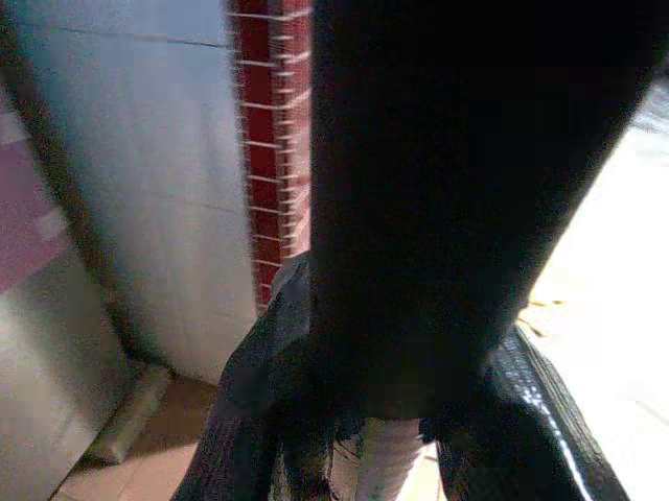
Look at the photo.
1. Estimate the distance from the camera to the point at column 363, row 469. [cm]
About 8.1 cm.
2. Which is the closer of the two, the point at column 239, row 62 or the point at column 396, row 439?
The point at column 396, row 439.
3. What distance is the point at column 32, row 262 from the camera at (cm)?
About 58.7 cm.
